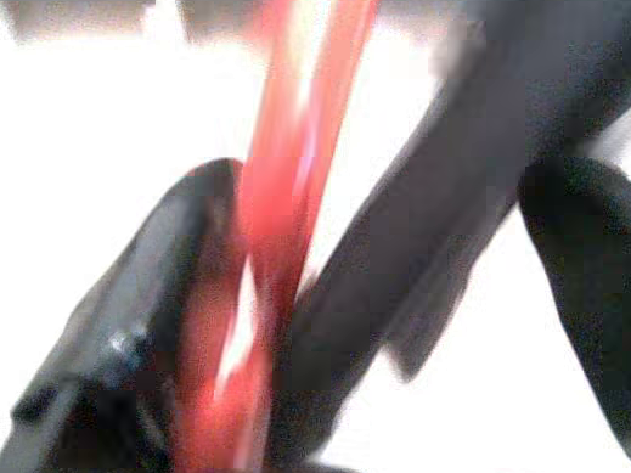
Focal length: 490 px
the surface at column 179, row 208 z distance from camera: 8 cm
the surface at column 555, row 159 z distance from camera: 8 cm
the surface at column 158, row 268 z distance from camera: 7 cm
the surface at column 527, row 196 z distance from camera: 9 cm
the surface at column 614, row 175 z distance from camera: 7 cm
